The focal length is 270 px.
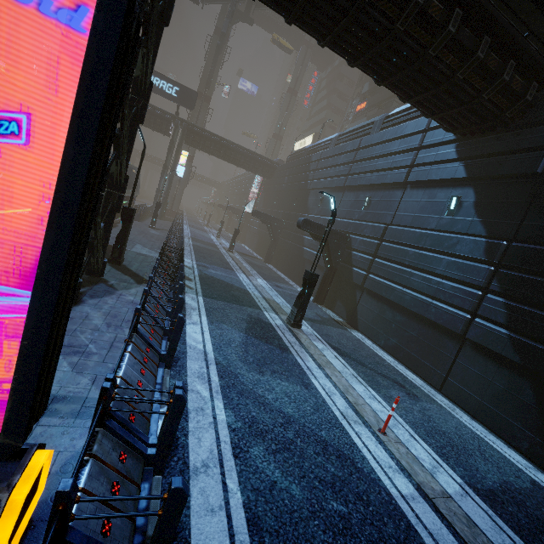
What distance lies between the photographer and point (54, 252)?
1.86 m

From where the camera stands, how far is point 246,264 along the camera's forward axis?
78.3 ft

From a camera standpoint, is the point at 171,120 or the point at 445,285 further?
the point at 171,120

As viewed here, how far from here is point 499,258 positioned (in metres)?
9.48

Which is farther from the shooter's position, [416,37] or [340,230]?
[340,230]

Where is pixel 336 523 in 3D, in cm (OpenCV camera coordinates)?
(92, 361, 390)

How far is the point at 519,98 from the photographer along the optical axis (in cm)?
941

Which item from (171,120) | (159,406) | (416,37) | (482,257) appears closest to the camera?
(159,406)

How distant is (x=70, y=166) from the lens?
5.81 feet

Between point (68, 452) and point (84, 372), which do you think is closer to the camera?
point (68, 452)

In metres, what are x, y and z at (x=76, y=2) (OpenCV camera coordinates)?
(-4.06, -5.59, 5.64)

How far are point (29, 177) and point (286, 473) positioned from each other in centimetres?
1121

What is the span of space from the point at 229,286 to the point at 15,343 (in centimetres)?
975

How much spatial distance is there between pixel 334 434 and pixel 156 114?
119 feet

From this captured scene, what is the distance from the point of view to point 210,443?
176 inches

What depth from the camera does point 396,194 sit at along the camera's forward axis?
1510 centimetres

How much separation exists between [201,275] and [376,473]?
1181 cm

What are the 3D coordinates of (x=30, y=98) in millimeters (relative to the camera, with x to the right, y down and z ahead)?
(-8147, -5856, 9164)

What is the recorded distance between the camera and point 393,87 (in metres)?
10.3

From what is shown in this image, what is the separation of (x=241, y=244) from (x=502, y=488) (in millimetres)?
37545

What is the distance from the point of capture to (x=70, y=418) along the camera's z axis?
13.3 feet

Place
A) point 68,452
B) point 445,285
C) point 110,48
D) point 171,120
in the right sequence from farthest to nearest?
point 171,120
point 445,285
point 68,452
point 110,48

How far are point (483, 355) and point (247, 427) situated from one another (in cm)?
869
